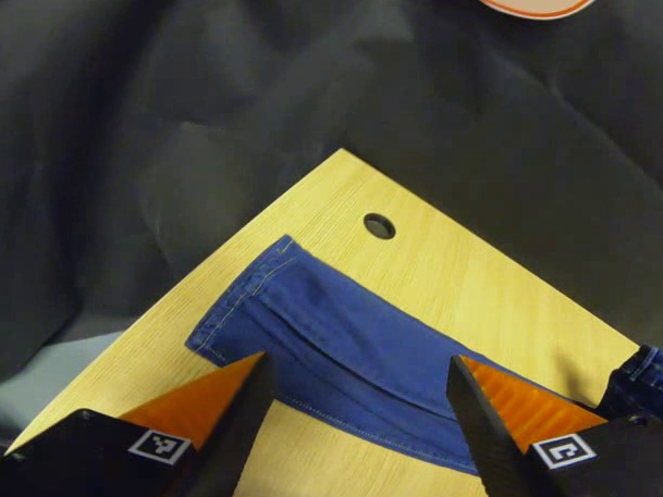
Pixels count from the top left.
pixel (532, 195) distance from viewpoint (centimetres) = 53
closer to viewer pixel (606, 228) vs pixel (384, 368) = pixel (384, 368)
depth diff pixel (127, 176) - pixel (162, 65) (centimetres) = 14
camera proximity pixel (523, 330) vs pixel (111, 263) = pixel (523, 330)
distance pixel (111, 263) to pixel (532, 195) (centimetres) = 98
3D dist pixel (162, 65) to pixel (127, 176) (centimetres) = 27
